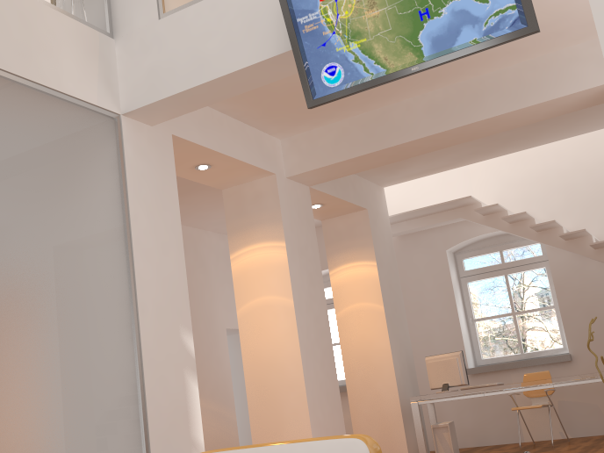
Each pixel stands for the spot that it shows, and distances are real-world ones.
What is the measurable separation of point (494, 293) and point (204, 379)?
16.6ft

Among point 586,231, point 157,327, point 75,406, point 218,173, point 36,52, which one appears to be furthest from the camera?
point 586,231

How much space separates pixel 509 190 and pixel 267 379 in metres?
4.97

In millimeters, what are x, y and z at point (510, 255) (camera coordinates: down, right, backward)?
(466, 3315, -12610)

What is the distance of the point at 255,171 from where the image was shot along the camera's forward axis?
289 inches

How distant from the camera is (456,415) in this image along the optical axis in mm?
10574

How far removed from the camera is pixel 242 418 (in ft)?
38.4

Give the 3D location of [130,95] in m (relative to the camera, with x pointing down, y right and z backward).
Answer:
(-0.95, -1.24, -5.54)

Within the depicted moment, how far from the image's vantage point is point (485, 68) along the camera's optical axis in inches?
266

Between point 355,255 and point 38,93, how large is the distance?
5289mm

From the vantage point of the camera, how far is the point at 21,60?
15.6 feet

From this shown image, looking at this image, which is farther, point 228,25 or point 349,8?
point 228,25

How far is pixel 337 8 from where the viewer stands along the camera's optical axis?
4598 millimetres

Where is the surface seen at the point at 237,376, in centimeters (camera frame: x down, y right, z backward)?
(227, -98, -1183)

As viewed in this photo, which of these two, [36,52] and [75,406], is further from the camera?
[36,52]

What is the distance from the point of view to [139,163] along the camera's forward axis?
5612mm

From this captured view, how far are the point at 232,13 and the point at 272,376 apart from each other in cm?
349

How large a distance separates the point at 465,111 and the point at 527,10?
2777 mm

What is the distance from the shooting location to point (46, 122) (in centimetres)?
487

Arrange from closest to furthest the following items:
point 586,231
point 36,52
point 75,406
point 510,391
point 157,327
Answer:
point 75,406, point 36,52, point 157,327, point 510,391, point 586,231

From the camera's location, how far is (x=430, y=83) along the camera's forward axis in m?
6.91

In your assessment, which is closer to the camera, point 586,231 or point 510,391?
point 510,391

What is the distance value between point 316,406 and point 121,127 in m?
3.21
